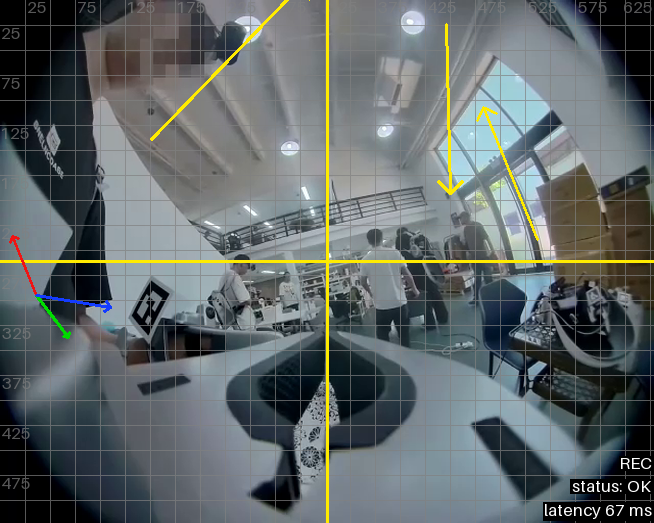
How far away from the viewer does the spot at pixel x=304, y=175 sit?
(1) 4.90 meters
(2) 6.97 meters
(1) 4.90 meters
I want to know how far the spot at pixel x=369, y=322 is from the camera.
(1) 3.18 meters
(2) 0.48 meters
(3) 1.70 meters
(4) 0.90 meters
(1) 3.18 meters
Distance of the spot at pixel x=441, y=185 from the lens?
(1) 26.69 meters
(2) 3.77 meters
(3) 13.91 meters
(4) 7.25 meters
(2) 3.77 meters
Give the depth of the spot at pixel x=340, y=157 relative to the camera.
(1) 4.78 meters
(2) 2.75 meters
(1) 4.78 meters
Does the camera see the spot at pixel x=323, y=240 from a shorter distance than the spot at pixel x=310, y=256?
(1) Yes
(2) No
(1) Yes
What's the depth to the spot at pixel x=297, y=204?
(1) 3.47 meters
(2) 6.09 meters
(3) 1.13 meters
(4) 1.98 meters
(2) 6.09 meters
